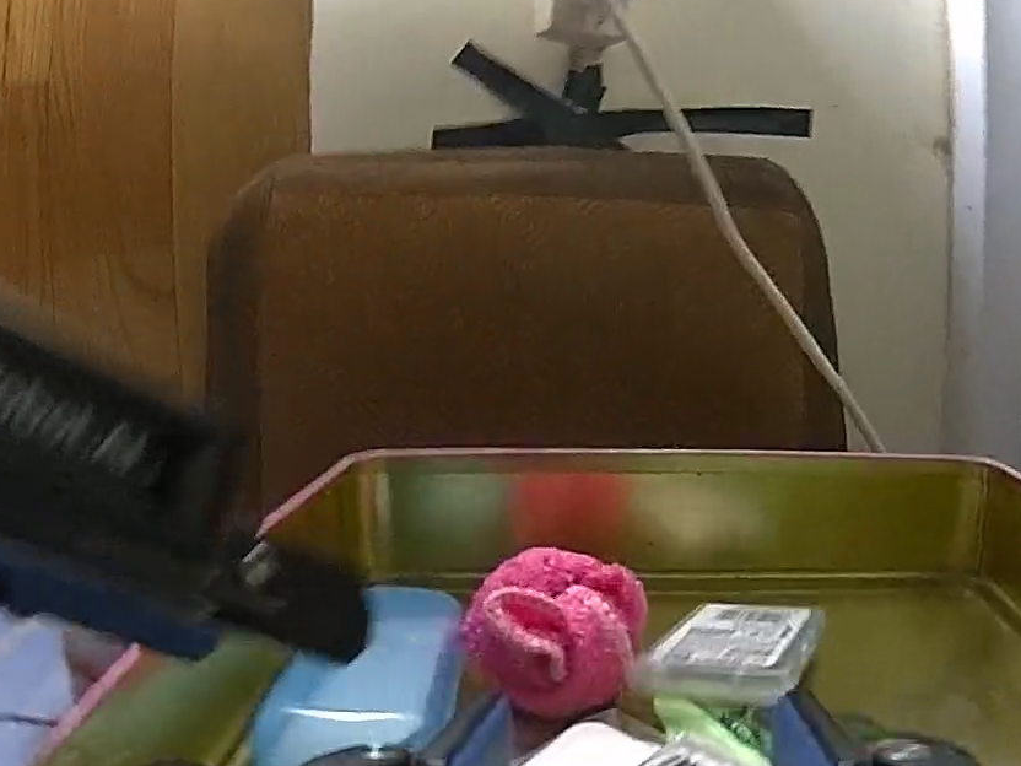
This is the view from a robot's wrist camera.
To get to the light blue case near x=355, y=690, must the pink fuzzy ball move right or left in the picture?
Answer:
Left
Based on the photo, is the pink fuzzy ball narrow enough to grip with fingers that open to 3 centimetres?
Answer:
No
